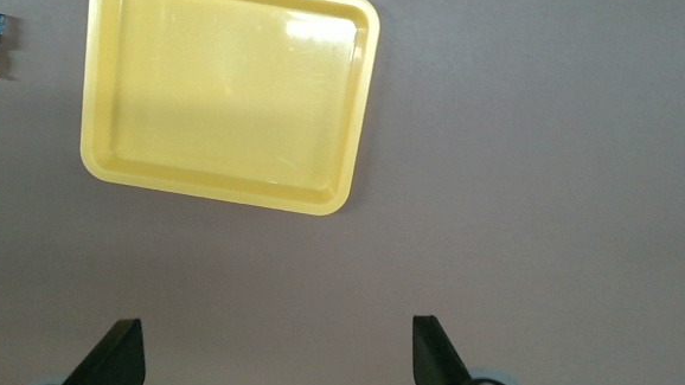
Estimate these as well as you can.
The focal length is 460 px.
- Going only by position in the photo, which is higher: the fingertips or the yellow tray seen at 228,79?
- the yellow tray seen at 228,79
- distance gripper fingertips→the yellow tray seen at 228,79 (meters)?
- 0.436 meters
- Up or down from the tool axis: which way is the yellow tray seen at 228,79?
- up
